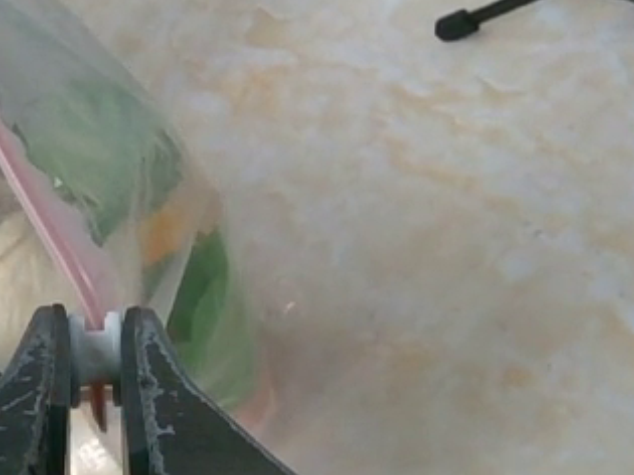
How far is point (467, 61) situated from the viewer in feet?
1.667

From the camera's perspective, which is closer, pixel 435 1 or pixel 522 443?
pixel 522 443

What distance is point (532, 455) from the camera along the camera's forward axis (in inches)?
16.21

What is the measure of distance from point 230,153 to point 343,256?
9.9 centimetres

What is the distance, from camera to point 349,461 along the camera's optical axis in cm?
42.7

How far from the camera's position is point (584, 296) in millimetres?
437

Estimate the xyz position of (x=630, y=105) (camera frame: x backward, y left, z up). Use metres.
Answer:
(-0.474, -0.152, 0.067)

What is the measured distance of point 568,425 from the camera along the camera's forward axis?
0.414 metres

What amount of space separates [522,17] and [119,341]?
0.435 meters

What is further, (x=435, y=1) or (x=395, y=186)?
(x=435, y=1)

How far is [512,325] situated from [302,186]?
0.440ft

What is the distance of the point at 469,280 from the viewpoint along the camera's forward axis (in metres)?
0.453

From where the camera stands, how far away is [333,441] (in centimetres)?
43.3

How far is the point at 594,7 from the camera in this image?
0.505 m

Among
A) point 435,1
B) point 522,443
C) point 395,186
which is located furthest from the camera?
point 435,1

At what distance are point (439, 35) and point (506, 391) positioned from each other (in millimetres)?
205

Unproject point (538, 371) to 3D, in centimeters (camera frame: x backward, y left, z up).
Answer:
(-42.7, -9.7, -6.0)

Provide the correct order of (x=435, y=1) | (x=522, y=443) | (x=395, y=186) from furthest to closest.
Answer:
(x=435, y=1), (x=395, y=186), (x=522, y=443)

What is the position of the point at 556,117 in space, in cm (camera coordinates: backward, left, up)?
(-48.0, -11.9, 6.2)

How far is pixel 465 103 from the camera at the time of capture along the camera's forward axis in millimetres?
497

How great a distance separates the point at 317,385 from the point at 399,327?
50 millimetres

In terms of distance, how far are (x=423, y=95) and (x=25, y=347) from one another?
415 millimetres
